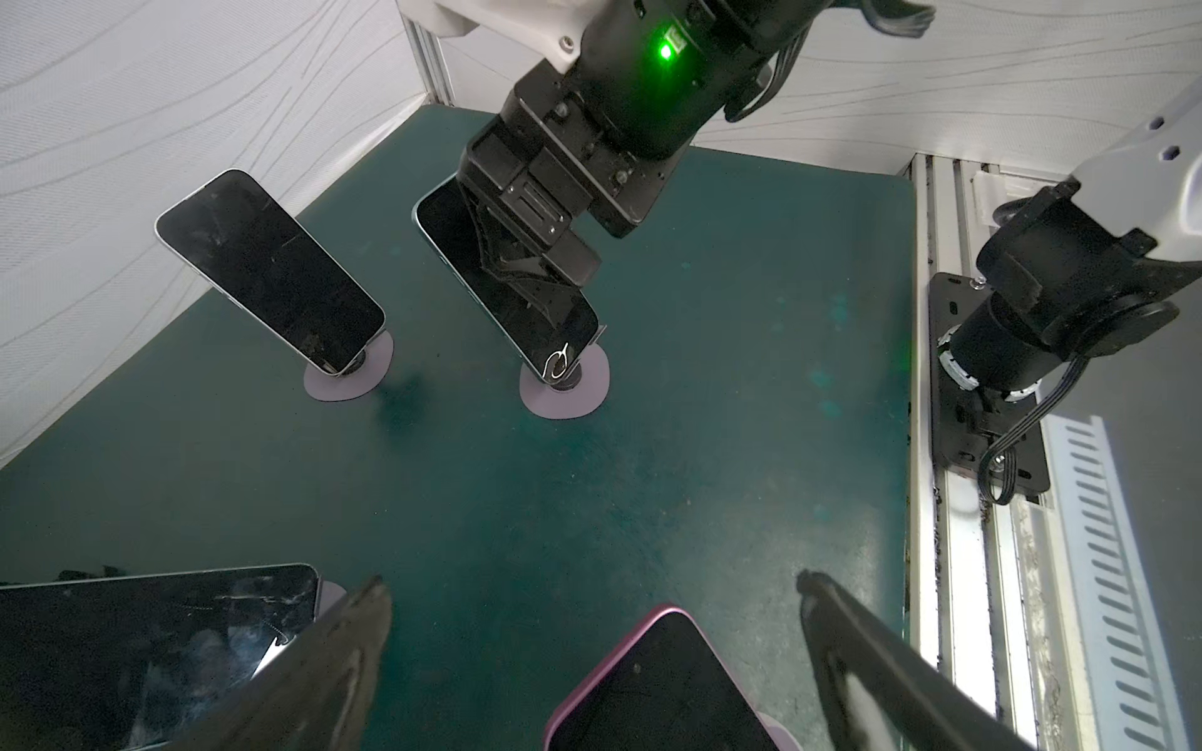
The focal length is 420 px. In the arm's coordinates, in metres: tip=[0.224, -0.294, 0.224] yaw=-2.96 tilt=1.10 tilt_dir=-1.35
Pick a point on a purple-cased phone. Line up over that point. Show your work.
Purple-cased phone: pixel (656, 689)
Where the gripper would land: (615, 660)
Offset right in the picture: about 0.018 m
Offset up in the picture: about -0.013 m
Picture right, in the arm's axes = (cos(yaw), sin(yaw)) = (cos(-2.96), sin(-2.96)) = (-0.984, -0.181)
Picture up, in the arm's axes = (-sin(yaw), cos(yaw)) = (0.181, -0.984)
Move = offset right * picture right + offset up * picture up = 0.018 * (-0.984, -0.181) + (-0.013) * (0.181, -0.984) = (-0.020, 0.010) m
Goal = tip + move = (0.224, -0.294) + (-0.020, 0.010) = (0.204, -0.284) m
Distance to move = sqrt((-0.020)^2 + 0.010^2) = 0.022 m
Already lined up (within 0.02 m)? 0.022 >= 0.02, so no
